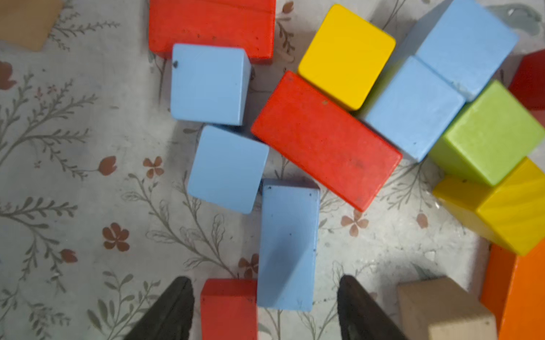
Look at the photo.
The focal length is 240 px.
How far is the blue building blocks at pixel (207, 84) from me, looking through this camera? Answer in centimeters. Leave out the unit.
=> 10.1
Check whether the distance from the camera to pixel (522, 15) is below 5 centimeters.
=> no
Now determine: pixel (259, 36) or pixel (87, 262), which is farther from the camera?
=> pixel (87, 262)
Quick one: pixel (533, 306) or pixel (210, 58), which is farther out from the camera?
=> pixel (533, 306)
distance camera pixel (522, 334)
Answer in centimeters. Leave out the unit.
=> 12.5
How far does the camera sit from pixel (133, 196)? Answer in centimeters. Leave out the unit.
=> 13.0
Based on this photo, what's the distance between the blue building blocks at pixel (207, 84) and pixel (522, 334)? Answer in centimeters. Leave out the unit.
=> 18.6
